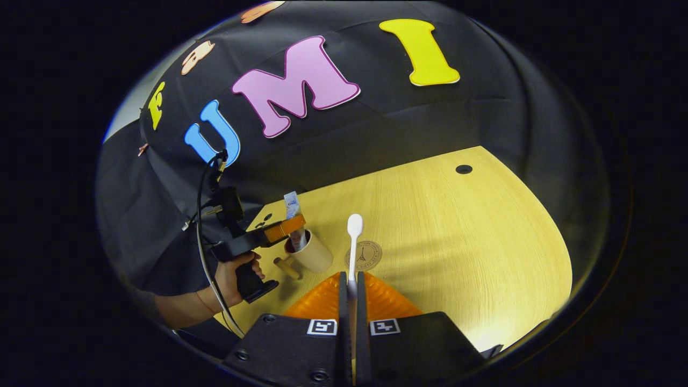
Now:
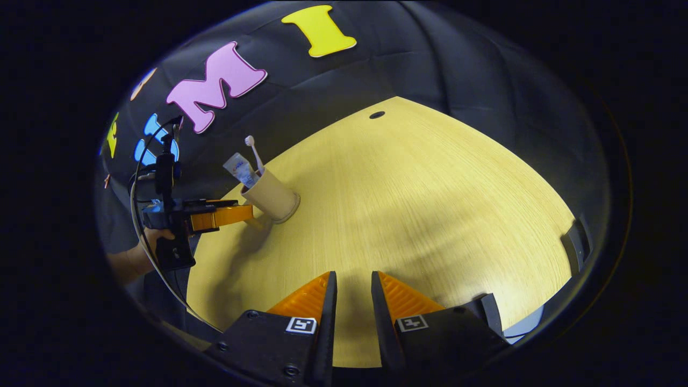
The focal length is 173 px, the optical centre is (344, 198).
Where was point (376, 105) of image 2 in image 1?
[462, 153]
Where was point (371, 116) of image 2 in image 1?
[457, 168]
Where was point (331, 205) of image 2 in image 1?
[420, 271]
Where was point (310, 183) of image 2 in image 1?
[395, 235]
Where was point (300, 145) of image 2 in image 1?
[378, 177]
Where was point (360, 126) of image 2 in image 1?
[447, 179]
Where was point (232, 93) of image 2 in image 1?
[316, 103]
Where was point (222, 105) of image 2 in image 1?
[301, 113]
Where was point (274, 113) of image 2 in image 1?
[359, 137]
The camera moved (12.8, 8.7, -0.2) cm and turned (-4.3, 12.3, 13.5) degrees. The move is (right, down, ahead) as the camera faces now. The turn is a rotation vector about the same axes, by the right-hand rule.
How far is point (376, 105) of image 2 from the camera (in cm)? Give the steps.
In image 1: (462, 153)
Lens distortion: too large to triangulate
Depth by eye ≈ 55.3 cm
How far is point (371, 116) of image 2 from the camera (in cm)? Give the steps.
In image 1: (457, 168)
Lens distortion: too large to triangulate
Depth by eye ≈ 49.1 cm
